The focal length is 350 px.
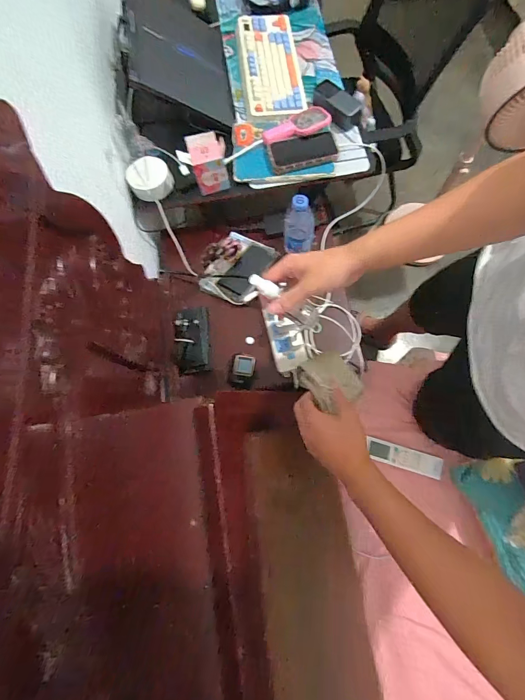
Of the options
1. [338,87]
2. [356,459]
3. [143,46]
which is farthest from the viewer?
[338,87]

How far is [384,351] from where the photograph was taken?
1378 millimetres

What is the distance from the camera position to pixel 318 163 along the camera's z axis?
759 millimetres

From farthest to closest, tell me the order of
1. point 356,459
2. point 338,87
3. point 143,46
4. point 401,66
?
point 401,66
point 338,87
point 143,46
point 356,459

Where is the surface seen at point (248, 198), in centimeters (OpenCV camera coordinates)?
(-3.0, -37.3, 80.2)

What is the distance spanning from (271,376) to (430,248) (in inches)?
18.53

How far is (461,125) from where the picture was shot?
1376 millimetres

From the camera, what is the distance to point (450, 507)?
2.913ft

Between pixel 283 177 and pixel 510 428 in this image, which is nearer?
pixel 510 428

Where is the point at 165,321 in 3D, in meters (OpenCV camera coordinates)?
(-0.214, -0.073, 0.795)

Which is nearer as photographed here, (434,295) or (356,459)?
(356,459)

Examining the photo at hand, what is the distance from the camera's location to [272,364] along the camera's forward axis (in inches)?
31.97

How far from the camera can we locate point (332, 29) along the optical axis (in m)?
1.024

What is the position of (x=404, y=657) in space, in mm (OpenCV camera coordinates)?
(304, 632, 784)

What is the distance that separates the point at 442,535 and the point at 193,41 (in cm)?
115.7

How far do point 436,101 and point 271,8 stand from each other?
0.858m

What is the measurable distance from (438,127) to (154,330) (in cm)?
154.5

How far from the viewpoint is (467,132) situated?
1390 millimetres

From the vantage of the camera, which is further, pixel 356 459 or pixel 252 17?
pixel 252 17

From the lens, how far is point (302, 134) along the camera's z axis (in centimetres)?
74.9

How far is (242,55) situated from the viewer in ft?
2.706

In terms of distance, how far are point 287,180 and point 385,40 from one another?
0.913 metres

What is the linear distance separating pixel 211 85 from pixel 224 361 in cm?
66.8
